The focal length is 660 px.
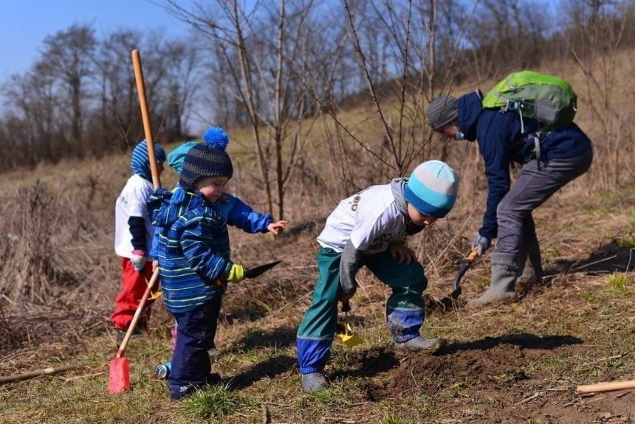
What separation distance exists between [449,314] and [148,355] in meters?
2.29

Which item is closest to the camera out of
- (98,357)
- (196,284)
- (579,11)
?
(196,284)

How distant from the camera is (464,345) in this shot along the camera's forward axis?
13.7ft

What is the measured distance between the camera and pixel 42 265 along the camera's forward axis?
7.13 metres

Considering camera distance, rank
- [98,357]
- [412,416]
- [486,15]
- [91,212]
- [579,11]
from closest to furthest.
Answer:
[412,416]
[98,357]
[579,11]
[91,212]
[486,15]

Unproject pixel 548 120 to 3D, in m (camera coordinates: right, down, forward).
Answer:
(1.63, -0.65, 4.66)

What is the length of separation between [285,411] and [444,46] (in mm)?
5552

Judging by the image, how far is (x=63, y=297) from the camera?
22.5 ft

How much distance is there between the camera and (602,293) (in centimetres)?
486

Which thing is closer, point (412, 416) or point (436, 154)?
point (412, 416)

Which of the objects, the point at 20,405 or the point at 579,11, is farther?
the point at 579,11

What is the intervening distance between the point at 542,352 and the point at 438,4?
12.6 feet

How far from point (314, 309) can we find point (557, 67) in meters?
16.5

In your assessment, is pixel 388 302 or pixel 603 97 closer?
pixel 388 302

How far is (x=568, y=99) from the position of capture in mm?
4648

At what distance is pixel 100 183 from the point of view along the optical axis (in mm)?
13406

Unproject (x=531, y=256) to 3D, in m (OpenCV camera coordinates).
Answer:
(1.71, 0.35, 5.29)

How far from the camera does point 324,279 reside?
12.1ft

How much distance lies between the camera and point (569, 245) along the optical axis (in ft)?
21.3

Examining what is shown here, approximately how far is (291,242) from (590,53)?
19.5 ft

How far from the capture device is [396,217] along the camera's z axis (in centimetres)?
347

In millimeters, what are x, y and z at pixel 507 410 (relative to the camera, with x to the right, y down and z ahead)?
(907, 947, 3154)

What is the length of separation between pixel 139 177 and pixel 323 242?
218cm
